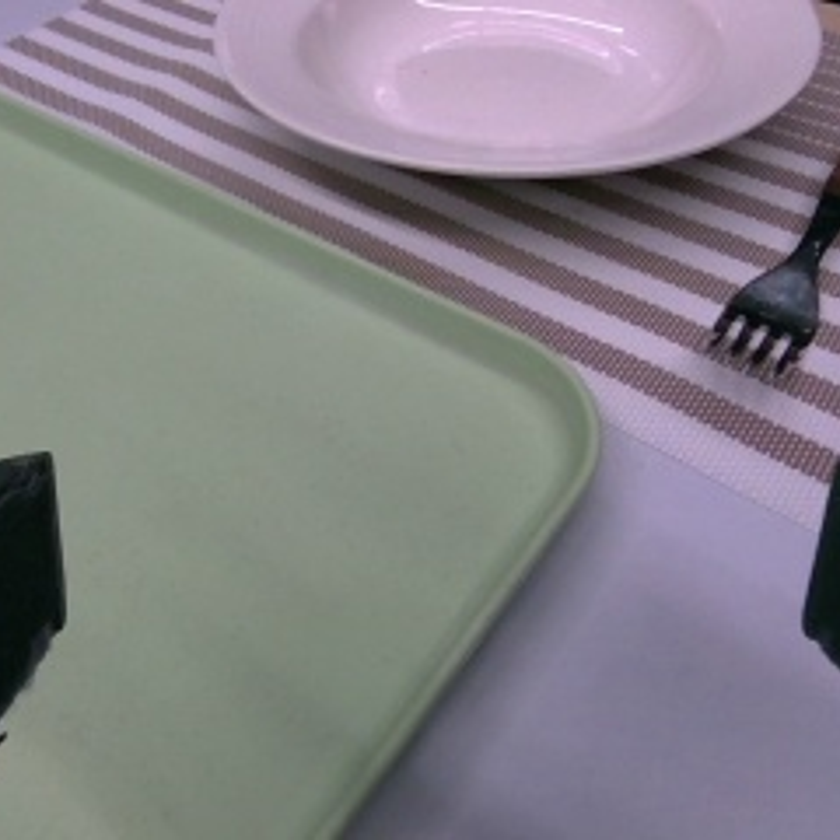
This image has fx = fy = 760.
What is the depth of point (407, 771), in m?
0.147
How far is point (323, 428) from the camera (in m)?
0.198
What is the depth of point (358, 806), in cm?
13.5
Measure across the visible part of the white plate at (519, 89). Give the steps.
Real size ≈ 17.5 cm
Edges: (239, 89), (799, 89)
Size in pixels = 799 - 239 = 560 px
